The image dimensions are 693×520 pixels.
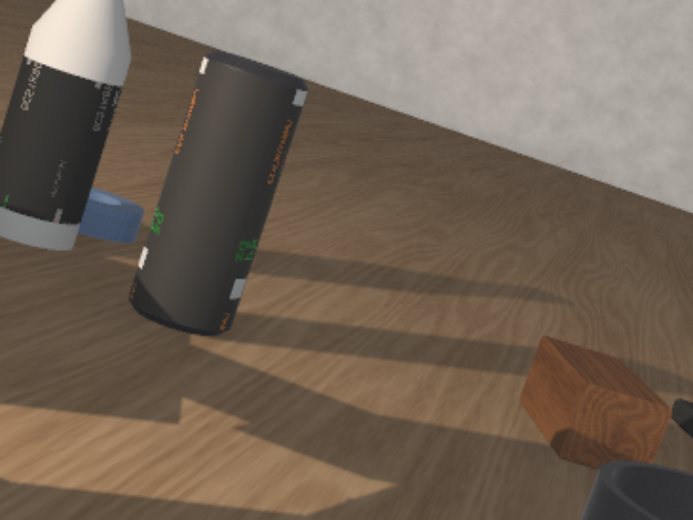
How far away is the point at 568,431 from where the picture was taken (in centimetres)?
71.5

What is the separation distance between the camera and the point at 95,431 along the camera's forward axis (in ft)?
1.758

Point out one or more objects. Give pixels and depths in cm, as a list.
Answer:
- bottle (61, 111): 79.1 cm
- block (593, 407): 71.3 cm

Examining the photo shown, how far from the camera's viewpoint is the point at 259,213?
723 mm

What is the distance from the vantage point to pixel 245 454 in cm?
56.5

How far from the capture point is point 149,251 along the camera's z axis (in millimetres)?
726

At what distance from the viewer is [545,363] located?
0.787 m
